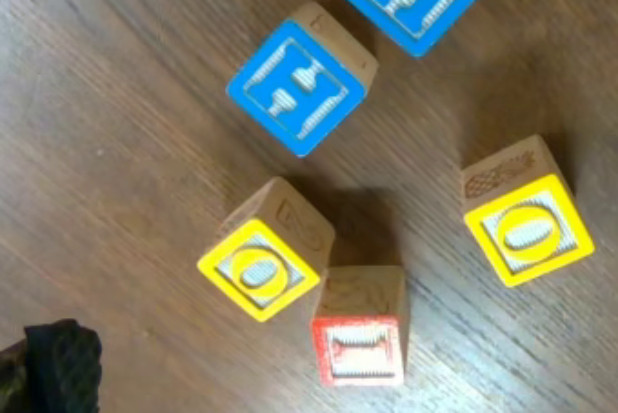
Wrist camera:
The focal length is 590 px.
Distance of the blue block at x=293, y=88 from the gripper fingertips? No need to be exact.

9 centimetres

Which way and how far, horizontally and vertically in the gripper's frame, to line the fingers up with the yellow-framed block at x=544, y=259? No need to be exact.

5 centimetres right, 4 centimetres down

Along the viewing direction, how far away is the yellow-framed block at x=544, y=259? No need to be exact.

18 centimetres

